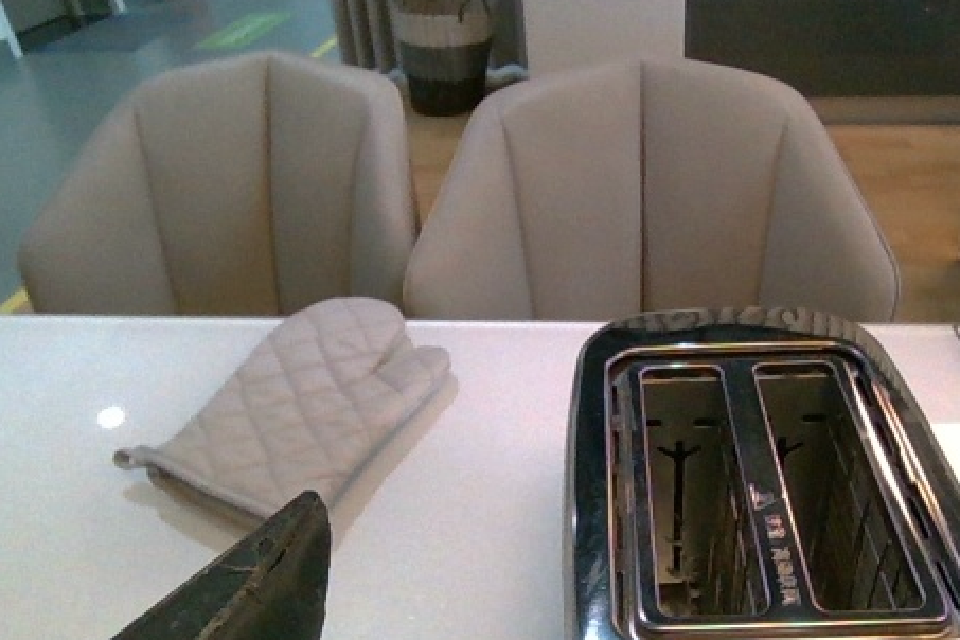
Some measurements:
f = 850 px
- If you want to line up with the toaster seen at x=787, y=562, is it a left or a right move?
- right
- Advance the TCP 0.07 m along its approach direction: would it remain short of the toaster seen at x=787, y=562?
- yes
